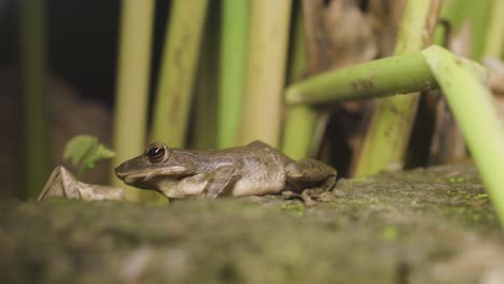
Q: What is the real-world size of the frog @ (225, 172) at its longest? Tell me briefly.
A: Somewhere around 5.5 centimeters.
